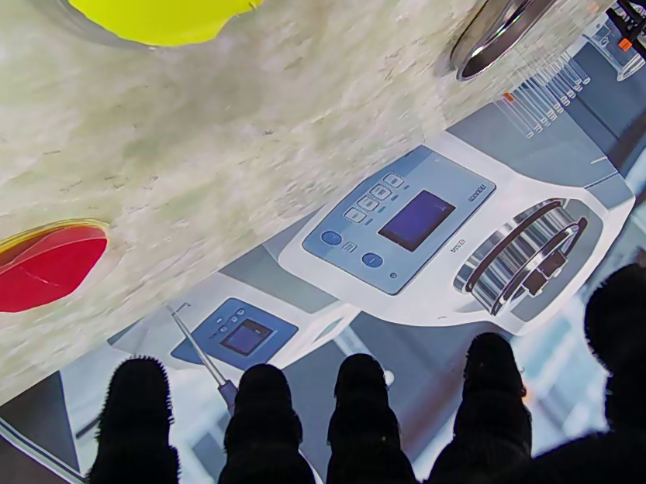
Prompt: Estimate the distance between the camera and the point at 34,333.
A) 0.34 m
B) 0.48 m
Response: A) 0.34 m

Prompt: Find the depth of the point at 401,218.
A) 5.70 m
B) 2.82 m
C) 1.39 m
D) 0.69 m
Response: D) 0.69 m

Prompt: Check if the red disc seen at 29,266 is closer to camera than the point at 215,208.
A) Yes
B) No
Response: A) Yes

